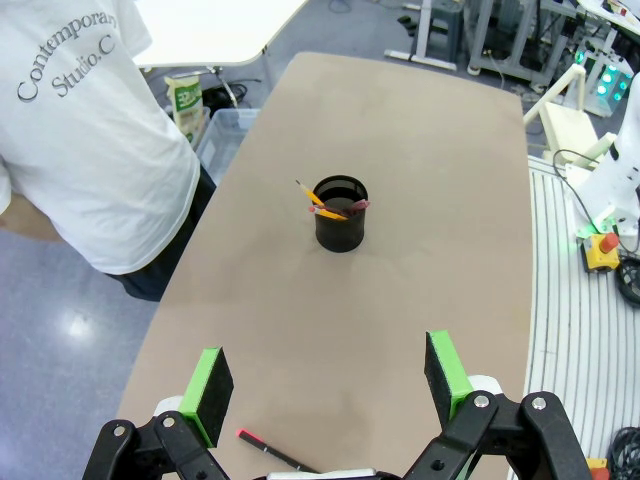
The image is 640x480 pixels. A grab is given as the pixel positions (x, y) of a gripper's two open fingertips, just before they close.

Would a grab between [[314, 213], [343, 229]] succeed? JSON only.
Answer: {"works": false, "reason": "finger_hits_object"}

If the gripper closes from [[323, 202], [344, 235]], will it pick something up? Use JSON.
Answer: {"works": false, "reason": "slips"}

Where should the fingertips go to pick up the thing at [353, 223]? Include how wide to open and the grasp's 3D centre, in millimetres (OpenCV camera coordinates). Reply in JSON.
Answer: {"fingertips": [[313, 223], [372, 217]], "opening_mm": 86, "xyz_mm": [31, -40, 533]}

